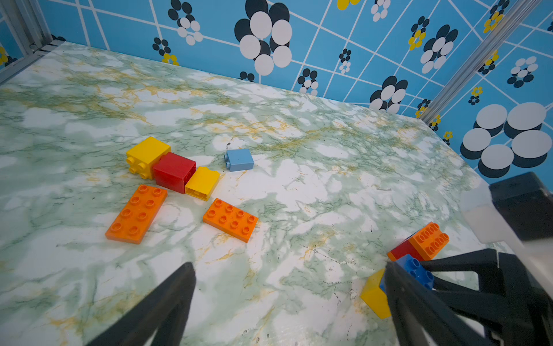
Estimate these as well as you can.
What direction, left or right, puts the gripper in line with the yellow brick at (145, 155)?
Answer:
Left.
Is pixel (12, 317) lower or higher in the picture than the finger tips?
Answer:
Lower.
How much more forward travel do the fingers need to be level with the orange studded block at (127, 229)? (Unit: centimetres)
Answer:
9 cm.
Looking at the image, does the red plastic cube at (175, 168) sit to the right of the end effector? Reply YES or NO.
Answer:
NO.
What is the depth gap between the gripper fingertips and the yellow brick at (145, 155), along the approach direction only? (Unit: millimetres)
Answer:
166 mm.
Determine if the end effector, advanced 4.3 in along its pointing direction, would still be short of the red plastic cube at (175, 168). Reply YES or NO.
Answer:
YES.
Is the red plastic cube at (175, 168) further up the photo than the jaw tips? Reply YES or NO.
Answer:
YES.
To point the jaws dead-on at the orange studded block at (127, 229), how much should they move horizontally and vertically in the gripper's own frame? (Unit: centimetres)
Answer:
Left: 17 cm and down: 7 cm.
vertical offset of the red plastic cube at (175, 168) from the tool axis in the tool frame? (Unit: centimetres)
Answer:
Down: 3 cm.
